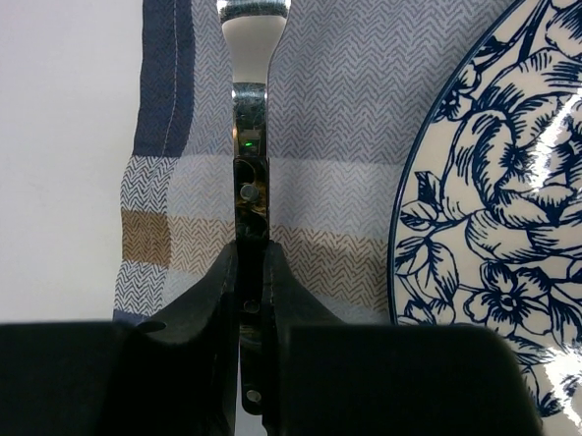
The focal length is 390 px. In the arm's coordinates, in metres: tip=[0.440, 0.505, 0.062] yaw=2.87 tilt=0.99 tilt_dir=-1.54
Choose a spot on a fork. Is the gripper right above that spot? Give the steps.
Fork: pixel (253, 33)
Going straight down, the gripper lands at: (270, 250)
Error right in the picture ≈ 0.015 m (measured parallel to the ground, though from here the point appears left of the landing spot)
Error up in the picture ≈ 0.071 m
Picture right, in the arm's axes = (cos(yaw), sin(yaw)) = (cos(2.87), sin(2.87)) = (-0.963, 0.268)
Picture up, in the arm's axes = (-sin(yaw), cos(yaw)) = (-0.268, -0.963)
Move = error right × picture right + error up × picture up = 0.015 × (-0.963, 0.268) + 0.071 × (-0.268, -0.963) = (-0.033, -0.064) m
Target = tip + move = (0.440, 0.505) + (-0.033, -0.064) = (0.407, 0.441) m
Length of the move = √((-0.033)² + (-0.064)²) = 0.072 m
Lined up (within 0.02 m)? 0.072 ≥ 0.02, so no
